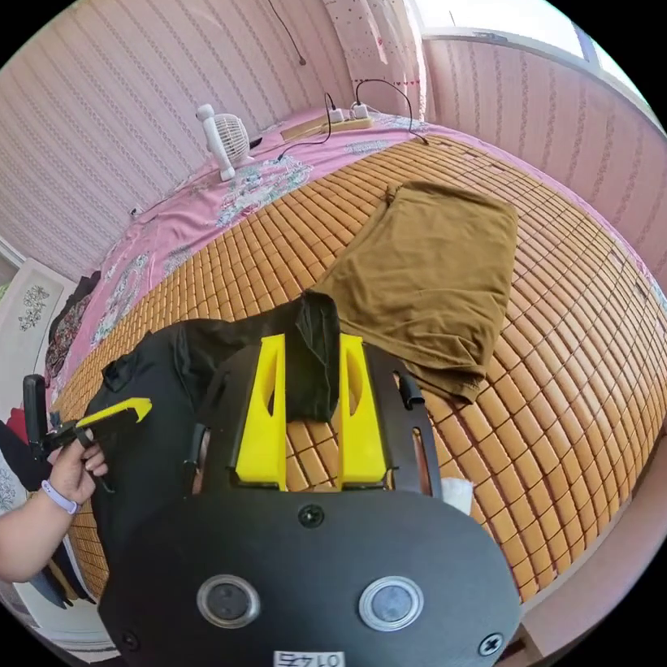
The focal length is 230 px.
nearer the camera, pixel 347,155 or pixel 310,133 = pixel 347,155
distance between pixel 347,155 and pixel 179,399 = 0.704 m
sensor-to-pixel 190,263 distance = 0.482 m
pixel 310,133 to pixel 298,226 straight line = 0.677 m
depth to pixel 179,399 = 0.298 m
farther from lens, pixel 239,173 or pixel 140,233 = pixel 140,233
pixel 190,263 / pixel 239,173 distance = 0.483 m
